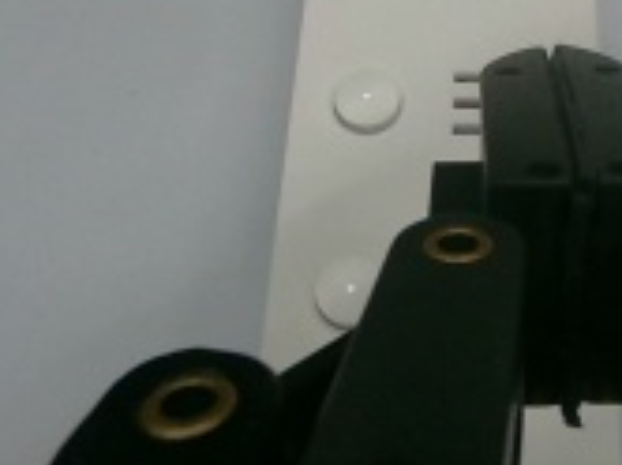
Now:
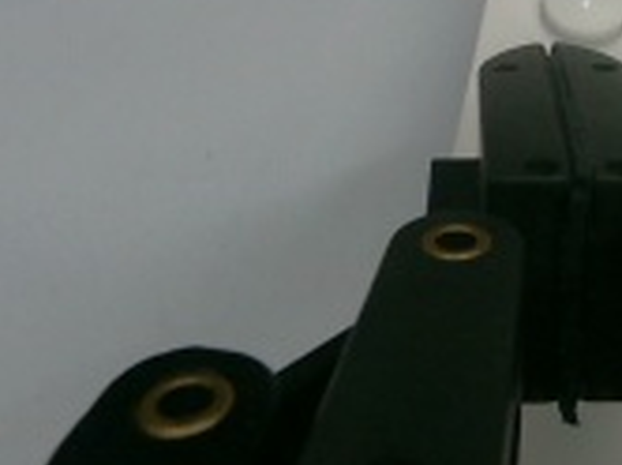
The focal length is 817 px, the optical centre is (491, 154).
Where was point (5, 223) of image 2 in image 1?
out of view
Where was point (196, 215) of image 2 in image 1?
[126, 135]
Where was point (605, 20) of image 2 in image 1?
out of view
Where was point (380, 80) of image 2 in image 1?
[249, 22]
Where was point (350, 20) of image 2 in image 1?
out of view
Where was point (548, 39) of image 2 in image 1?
out of view
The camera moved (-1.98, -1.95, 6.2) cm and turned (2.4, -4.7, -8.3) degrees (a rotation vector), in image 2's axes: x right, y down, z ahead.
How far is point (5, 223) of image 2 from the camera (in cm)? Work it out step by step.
In image 1: out of view, so can't triangulate
Estimated depth: about 15.0 cm
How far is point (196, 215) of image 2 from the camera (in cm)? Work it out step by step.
In image 1: (126, 135)
Lens distortion: small
With the camera's turn undone = (126, 135) rotated by (-2.4, 4.7, 8.3) degrees = (208, 123)
Parallax in y = 123 - 215 = -92 px
Pixels from centre = 123 - 154 = -31 px
Depth = (focal length * move down - pixels from centre * move ahead) / parallax = (817 * (-1.95) - (-31) * 6.2) / (-92) = (-1593.15 - (-192.2)) / (-92) = -1400.95 / (-92) = 15.2 cm
